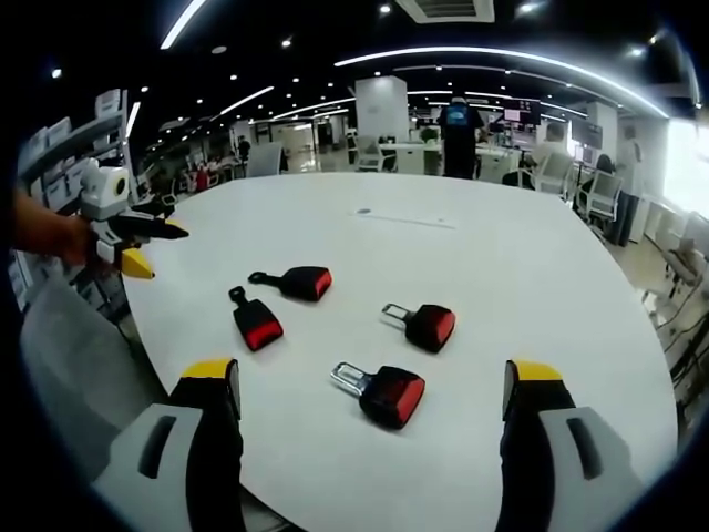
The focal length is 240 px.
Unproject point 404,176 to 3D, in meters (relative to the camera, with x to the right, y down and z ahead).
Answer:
(0.220, -0.431, 1.149)

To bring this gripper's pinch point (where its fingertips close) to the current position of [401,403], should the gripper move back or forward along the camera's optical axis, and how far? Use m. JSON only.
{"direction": "forward", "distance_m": 0.043}

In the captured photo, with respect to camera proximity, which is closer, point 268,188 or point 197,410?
point 197,410

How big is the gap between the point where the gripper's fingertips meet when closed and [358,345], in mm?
145

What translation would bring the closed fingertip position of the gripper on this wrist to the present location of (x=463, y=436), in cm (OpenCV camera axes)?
(8.7, 9.6, 2.7)

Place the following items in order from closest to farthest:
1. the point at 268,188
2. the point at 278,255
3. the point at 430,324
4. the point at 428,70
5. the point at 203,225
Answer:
the point at 430,324 → the point at 278,255 → the point at 203,225 → the point at 268,188 → the point at 428,70

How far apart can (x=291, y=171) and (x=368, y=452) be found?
5650mm

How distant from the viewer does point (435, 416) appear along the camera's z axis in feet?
0.579

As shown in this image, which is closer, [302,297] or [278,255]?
[302,297]

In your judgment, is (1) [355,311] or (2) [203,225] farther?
(2) [203,225]

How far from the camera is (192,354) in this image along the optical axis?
245 millimetres

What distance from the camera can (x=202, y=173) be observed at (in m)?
3.928

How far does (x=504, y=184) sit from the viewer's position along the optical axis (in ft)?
8.934

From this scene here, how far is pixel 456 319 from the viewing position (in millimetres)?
285

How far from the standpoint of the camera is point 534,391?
0.064m

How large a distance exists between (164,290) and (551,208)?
1231 millimetres

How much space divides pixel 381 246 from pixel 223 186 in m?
1.725

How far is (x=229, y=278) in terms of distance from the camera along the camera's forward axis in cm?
41.3

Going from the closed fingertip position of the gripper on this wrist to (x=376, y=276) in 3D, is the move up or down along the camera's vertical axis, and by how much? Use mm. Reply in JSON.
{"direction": "up", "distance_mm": 35}

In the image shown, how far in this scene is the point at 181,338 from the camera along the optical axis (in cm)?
26.9

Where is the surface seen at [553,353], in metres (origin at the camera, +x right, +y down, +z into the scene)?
(0.239, 0.116, 0.203)

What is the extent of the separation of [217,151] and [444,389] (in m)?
6.885

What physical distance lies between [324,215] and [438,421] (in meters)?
0.611

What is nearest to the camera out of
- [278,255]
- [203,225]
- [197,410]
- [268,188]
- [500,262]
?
[197,410]

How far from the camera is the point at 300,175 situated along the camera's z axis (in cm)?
143.0

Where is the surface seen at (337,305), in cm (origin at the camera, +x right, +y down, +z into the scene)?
(-3.6, 6.5, 33.2)

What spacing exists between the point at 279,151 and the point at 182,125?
18.321 ft
